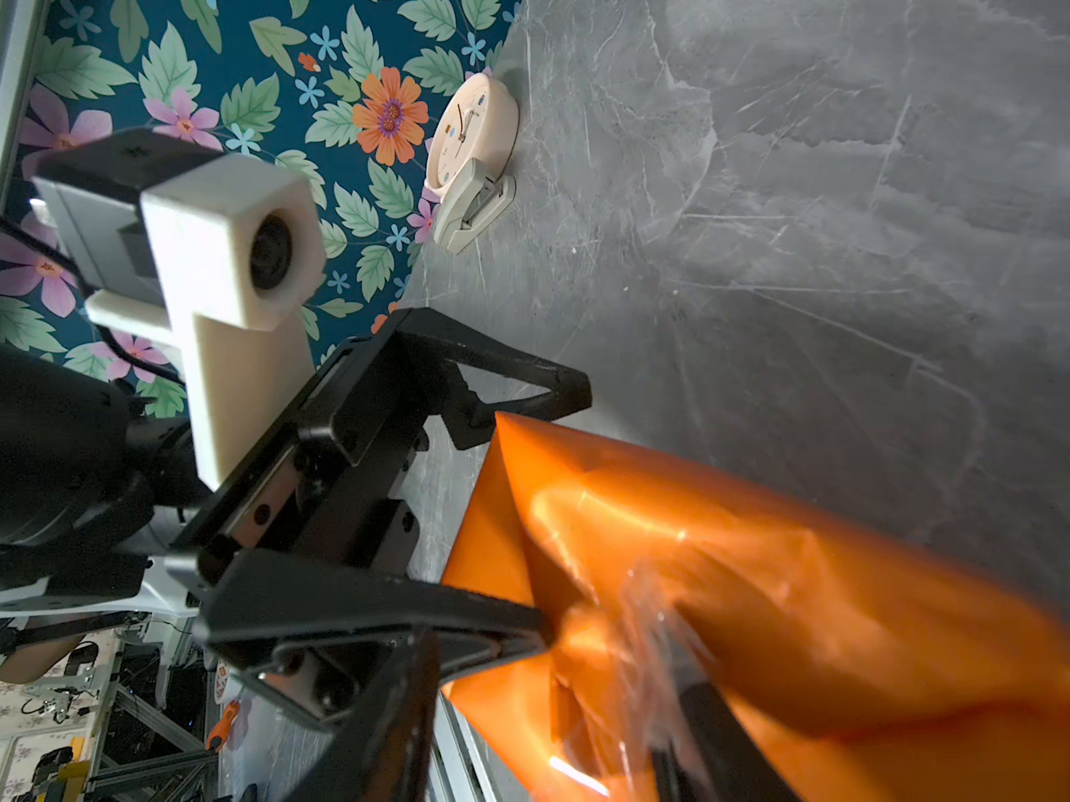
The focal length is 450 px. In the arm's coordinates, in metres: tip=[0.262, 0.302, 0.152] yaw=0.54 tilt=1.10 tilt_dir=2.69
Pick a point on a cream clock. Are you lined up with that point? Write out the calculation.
Cream clock: pixel (474, 140)
Where the gripper would land if it went straight down: (571, 642)
Gap right in the picture ≈ -0.199 m
Gap up in the picture ≈ 0.389 m
Picture right, in the arm's axes = (cos(yaw), sin(yaw)) = (cos(0.54), sin(0.54)) = (0.858, 0.514)
Picture up, in the arm's axes = (-sin(yaw), cos(yaw)) = (-0.514, 0.858)
Move = gap right · picture right + gap up · picture up = -0.199 · (0.858, 0.514) + 0.389 · (-0.514, 0.858) = (-0.371, 0.231) m
Goal = tip + move = (0.262, 0.302) + (-0.371, 0.231) = (-0.109, 0.533) m
Length of the move = √((-0.371)² + 0.231²) = 0.437 m
Lined up (within 0.02 m)? 0.437 ≥ 0.02, so no
